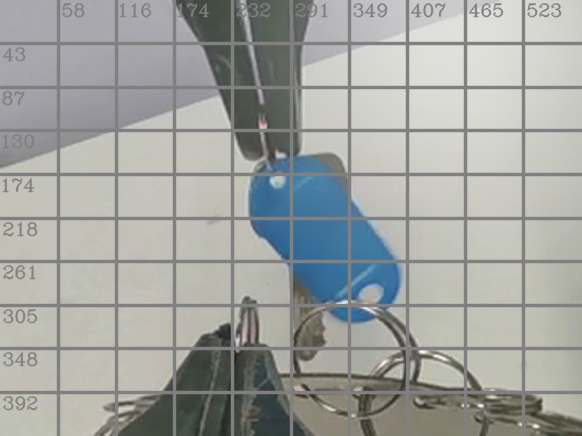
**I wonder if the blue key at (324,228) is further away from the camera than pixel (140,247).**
nope

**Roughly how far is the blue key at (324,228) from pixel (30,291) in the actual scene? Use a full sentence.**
The distance from the blue key at (324,228) to pixel (30,291) is 55.2 centimeters.

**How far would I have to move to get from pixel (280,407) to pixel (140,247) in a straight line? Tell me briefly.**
Straight-line distance, pixel (280,407) to pixel (140,247): 57.8 centimeters.

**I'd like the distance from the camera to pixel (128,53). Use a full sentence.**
The distance between the camera and pixel (128,53) comes out to 83.7 centimeters.

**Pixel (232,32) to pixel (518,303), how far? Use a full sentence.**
distance from pixel (232,32) to pixel (518,303) is roughly 34.3 centimeters

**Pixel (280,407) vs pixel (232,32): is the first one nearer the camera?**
yep

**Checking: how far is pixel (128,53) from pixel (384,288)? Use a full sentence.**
The segment joining pixel (128,53) and pixel (384,288) has a length of 68.7 centimeters.

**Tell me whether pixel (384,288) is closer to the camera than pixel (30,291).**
yep

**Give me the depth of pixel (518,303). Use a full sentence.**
Along the camera's viewing axis, pixel (518,303) is 47.7 centimeters out.

